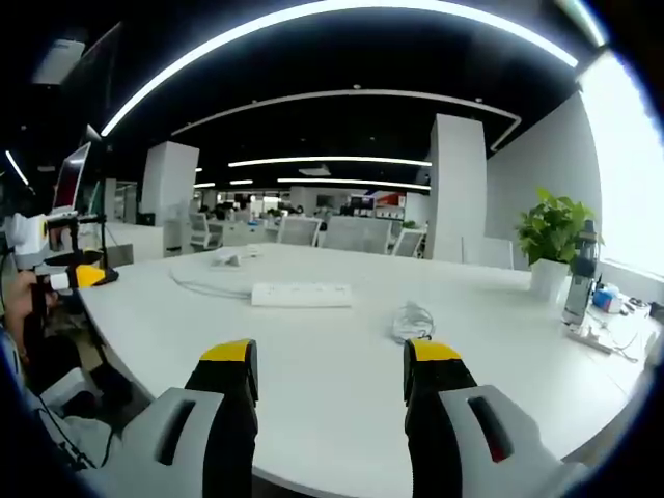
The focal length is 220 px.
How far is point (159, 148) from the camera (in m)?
3.458
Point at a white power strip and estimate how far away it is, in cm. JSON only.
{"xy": [266, 295], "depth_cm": 39.8}
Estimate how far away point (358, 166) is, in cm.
444.7
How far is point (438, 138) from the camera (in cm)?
212.7
